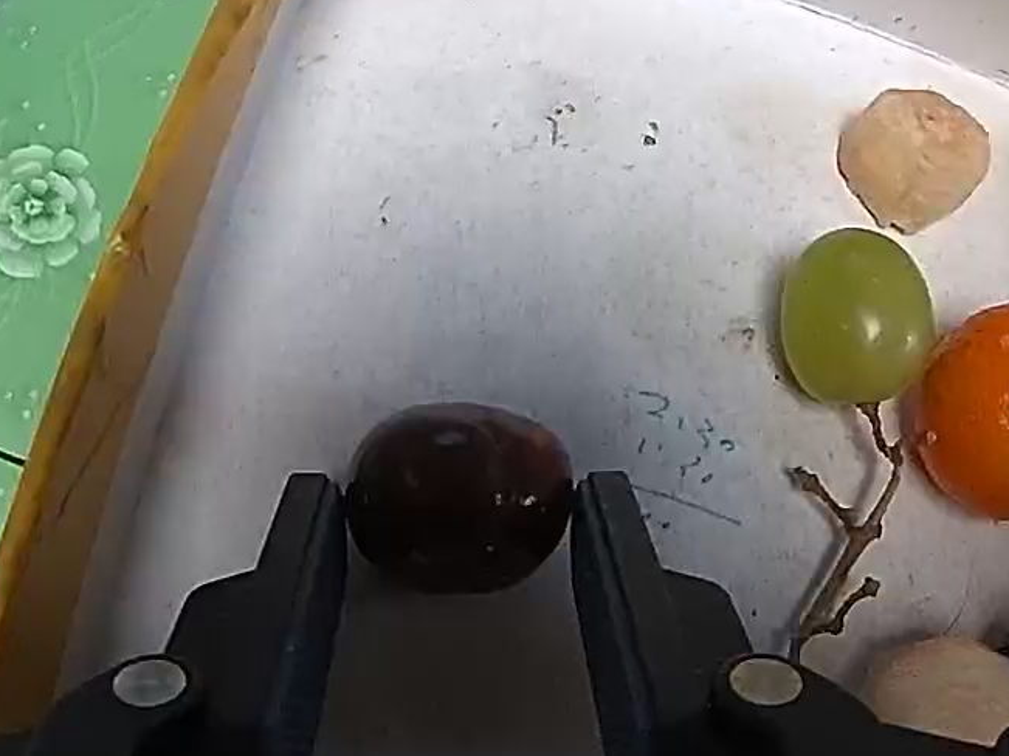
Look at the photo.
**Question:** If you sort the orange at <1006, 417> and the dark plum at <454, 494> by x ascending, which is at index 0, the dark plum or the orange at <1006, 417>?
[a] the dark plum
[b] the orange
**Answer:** [a] the dark plum

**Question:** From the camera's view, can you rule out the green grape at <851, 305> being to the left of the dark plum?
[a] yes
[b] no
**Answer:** [a] yes

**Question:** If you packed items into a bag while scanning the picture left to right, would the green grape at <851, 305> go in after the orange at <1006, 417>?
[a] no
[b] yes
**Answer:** [a] no

